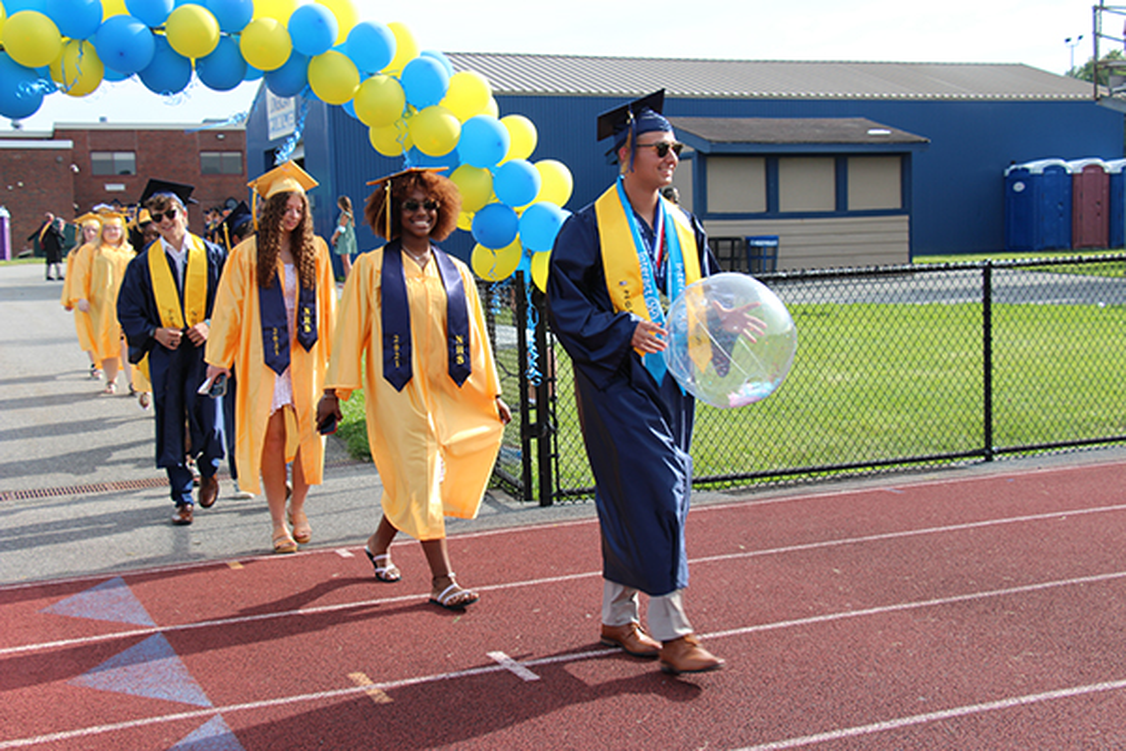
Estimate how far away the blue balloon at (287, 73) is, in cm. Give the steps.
Edge pixels: (271, 91), (309, 60)
Actual span ≈ 29.4 cm
Span in the image = √((309 − 271)² + (91 − 60)²) = 49 px
Focal length ≈ 1030 px
Depth = focal length × actual span ÷ span in the image = 1030 × 29.4 ÷ 49 = 618.0 cm
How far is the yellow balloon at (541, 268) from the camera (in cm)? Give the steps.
Edge pixels: (548, 250), (542, 292)
Actual span ≈ 25.2 cm
Span in the image = √((548 − 542)² + (292 − 250)²) = 42 px
Depth = focal length × actual span ÷ span in the image = 1030 × 25.2 ÷ 42 = 618.0 cm
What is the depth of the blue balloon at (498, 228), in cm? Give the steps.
Edge pixels: (471, 225), (518, 225)
Actual span ≈ 27.8 cm
Span in the image = 518 − 471 = 47 px
Depth = focal length × actual span ÷ span in the image = 1030 × 27.8 ÷ 47 = 609.2 cm
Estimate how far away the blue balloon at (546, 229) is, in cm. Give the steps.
Edge pixels: (551, 202), (526, 248)
Actual span ≈ 30.9 cm
Span in the image = √((551 − 526)² + (248 − 202)²) = 52 px
Depth = focal length × actual span ÷ span in the image = 1030 × 30.9 ÷ 52 = 612.1 cm
